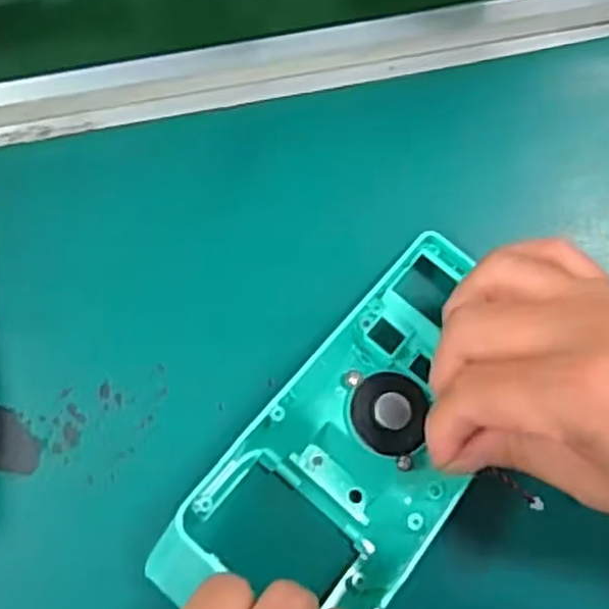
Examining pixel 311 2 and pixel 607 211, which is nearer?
pixel 607 211

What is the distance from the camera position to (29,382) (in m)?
0.349

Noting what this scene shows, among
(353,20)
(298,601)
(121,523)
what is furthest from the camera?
(353,20)

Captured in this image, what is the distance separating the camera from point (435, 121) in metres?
0.369

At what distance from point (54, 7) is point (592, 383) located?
1.126ft

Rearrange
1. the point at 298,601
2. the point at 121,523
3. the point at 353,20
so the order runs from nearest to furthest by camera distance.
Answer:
1. the point at 298,601
2. the point at 121,523
3. the point at 353,20

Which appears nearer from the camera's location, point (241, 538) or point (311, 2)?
point (241, 538)

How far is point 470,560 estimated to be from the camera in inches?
12.39

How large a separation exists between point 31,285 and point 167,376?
0.261 ft

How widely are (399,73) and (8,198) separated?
0.204 m

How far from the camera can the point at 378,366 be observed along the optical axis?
33.0 cm

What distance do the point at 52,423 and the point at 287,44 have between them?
8.71 inches

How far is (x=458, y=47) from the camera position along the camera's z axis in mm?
373

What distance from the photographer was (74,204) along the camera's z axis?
0.367 meters

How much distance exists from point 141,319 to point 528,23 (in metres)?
0.251

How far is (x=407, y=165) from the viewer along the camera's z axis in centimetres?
36.6

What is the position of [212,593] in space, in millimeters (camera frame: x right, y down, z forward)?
(-30, 94, 257)

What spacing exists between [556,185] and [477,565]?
7.15 inches

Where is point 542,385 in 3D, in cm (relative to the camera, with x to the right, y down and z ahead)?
(7.6, 2.5, 23.4)

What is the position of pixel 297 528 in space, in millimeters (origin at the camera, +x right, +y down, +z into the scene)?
(-3, 103, 357)

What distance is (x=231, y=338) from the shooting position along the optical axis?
0.349 m

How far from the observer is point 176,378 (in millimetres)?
345
